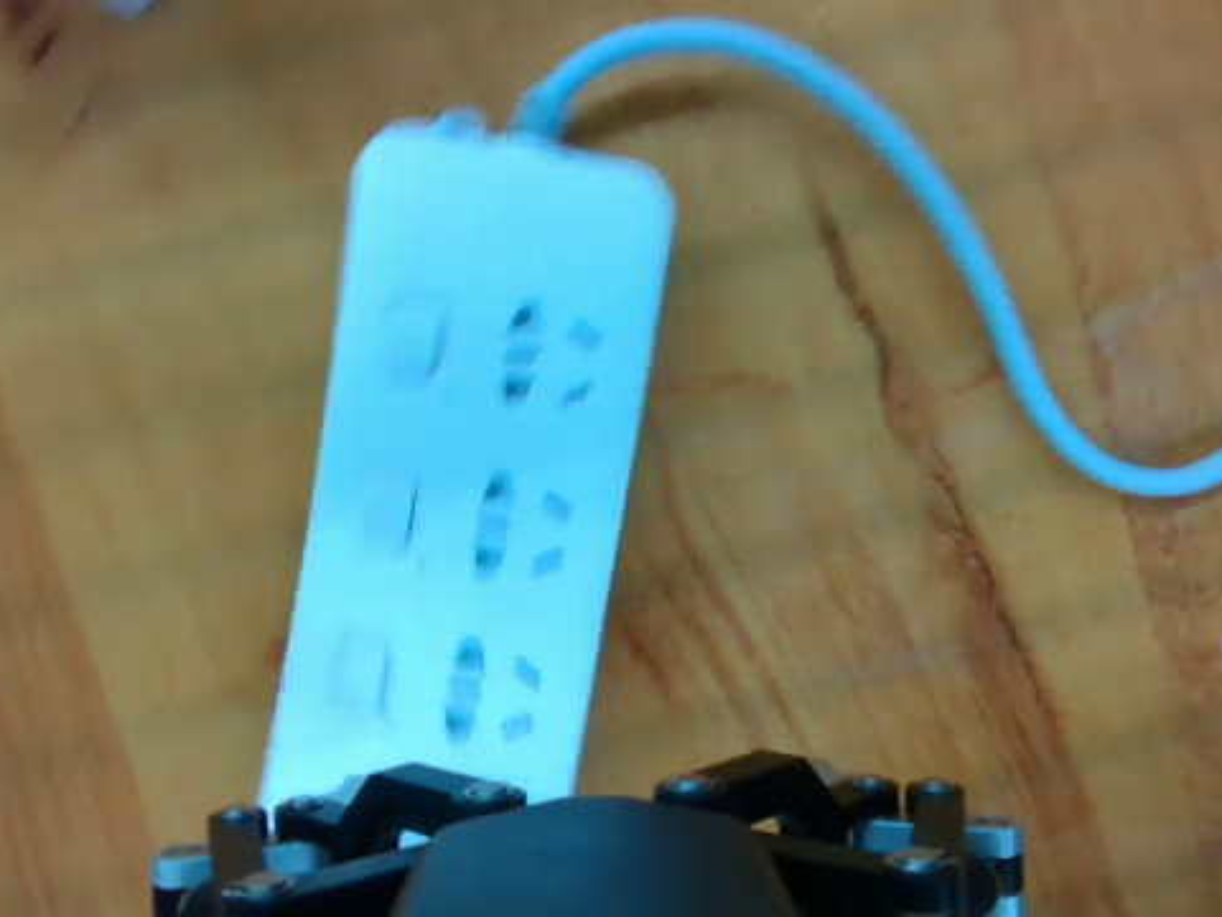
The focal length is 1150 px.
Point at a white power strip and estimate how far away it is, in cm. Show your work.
Position in the image: (512, 227)
Edge pixels: (319, 454), (623, 500)
Size in the image = √((623 - 319)² + (500 - 454)²) = 307 px
Physical size ≈ 7.3 cm
Distance from the camera = focal length × physical size / size in the image = 1150 × 7.3 / 307 = 27.3 cm
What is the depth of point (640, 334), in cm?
27.2
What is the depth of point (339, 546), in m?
0.274
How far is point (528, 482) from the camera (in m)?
0.275
